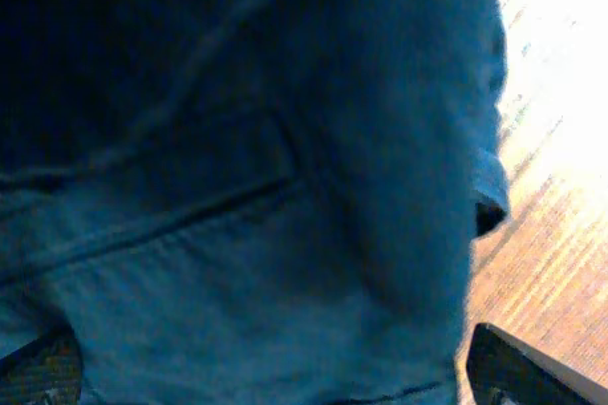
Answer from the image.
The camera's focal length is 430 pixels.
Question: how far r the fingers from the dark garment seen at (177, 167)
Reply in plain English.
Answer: The dark garment seen at (177, 167) sits 2 inches from the gripper's fingertips.

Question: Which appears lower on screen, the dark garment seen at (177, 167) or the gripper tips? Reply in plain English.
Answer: The gripper tips are lower in the photo.

